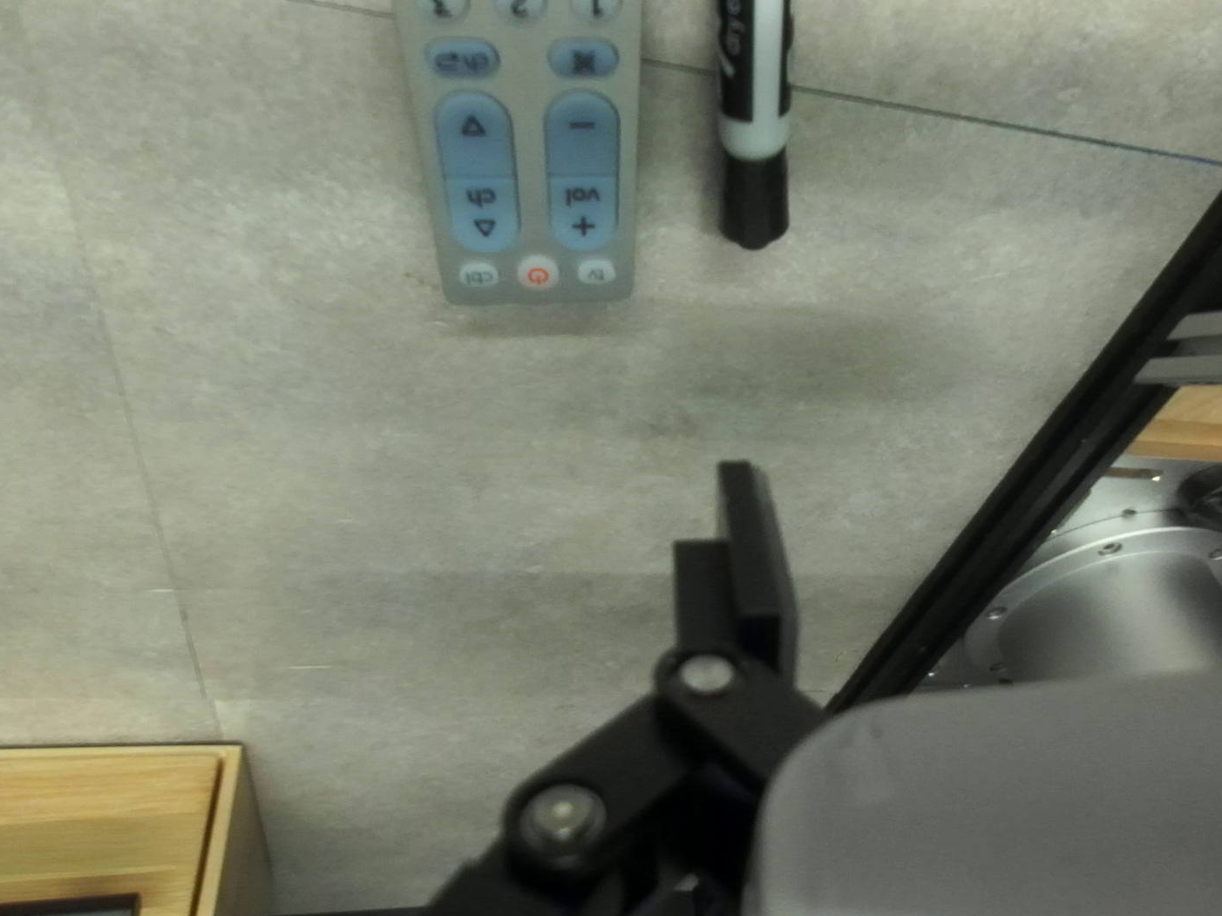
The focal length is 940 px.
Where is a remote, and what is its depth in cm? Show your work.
Location: (537, 157)
Edge pixels: (420, 152), (636, 152)
Size in pixels = 636 − 420 = 216 px
Actual size ≈ 4.6 cm
Distance from the camera = focal length × actual size ÷ size in pixels = 940 × 4.6 ÷ 216 = 20.0 cm
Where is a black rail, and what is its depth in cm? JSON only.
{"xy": [1077, 392], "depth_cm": 31.7}
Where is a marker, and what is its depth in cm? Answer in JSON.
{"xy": [755, 132], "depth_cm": 21.1}
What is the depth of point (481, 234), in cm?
21.7
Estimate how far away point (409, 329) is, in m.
0.263
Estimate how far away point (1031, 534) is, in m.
0.367
